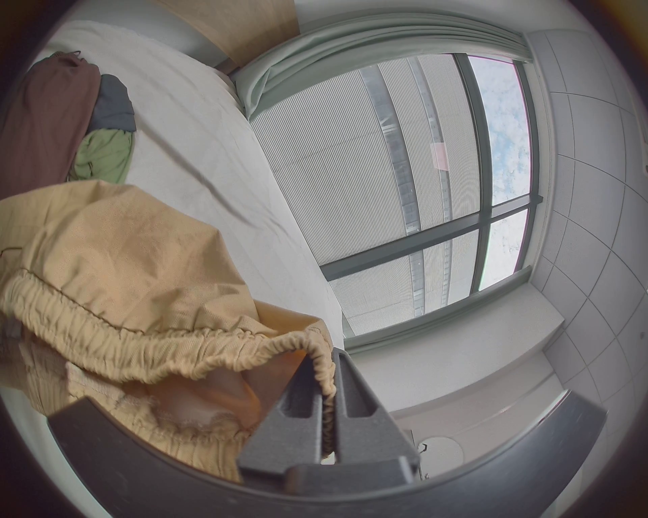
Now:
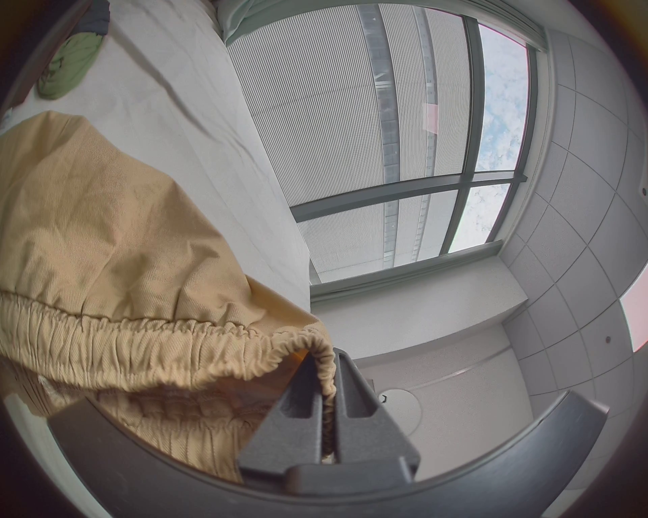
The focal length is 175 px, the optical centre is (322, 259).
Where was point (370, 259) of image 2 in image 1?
[401, 307]
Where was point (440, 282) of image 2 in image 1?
[475, 320]
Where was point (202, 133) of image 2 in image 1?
[244, 224]
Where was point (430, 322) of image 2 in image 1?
[468, 365]
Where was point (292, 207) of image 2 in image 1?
[322, 266]
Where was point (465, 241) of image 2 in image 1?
[494, 274]
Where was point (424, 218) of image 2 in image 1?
[450, 260]
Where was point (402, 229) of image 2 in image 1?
[430, 275]
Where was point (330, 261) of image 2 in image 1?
[362, 313]
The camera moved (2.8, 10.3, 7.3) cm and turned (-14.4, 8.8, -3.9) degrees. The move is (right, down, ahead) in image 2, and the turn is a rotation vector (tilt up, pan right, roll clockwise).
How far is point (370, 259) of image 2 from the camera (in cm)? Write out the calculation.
Match in image 1: (401, 307)
Lens distortion: small
Corrected for the turn = (401, 307) rotated by (14.4, -8.8, 3.9) degrees = (367, 264)
Disparity in y = 264 - 259 = 5 px, too small to triangulate
Estimated depth ≈ 190.5 cm
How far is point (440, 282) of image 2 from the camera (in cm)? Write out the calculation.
Match in image 1: (475, 320)
Lens distortion: too large to triangulate
Estimated depth ≈ 190.4 cm
